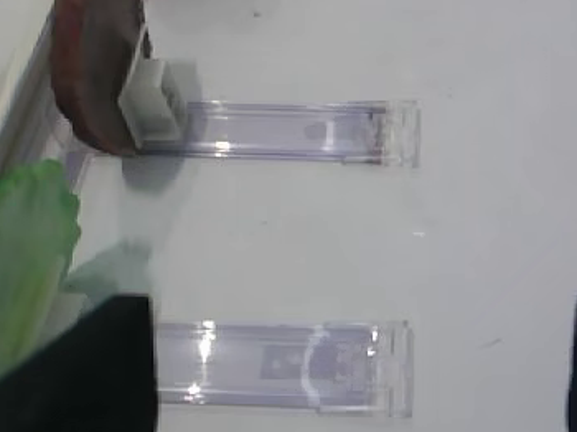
To bring the tool in line with the lettuce near (x=5, y=281), nudge it left.
Measured along the approach axis, the fingertips are short of the lettuce near (x=5, y=281) by 13.7 centimetres.
